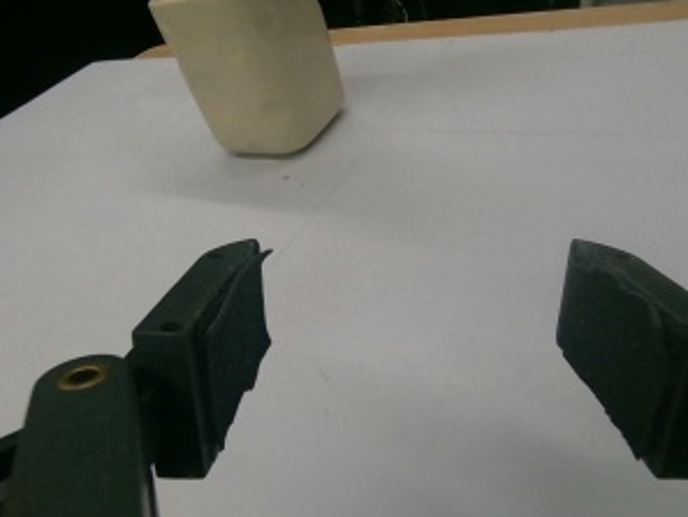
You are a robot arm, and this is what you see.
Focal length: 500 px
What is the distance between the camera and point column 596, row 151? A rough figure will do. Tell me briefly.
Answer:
Estimated at 255 millimetres.
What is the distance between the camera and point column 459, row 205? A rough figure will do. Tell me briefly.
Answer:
Estimated at 255 millimetres.
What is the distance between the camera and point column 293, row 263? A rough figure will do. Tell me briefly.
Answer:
Estimated at 259 millimetres.
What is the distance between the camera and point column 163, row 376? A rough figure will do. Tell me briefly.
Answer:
Estimated at 74 millimetres.
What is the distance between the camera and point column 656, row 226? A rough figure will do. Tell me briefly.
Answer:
Estimated at 207 millimetres.
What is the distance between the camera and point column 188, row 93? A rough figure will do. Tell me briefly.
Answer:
Estimated at 495 millimetres.
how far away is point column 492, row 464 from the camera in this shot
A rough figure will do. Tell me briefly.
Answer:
Around 157 millimetres.
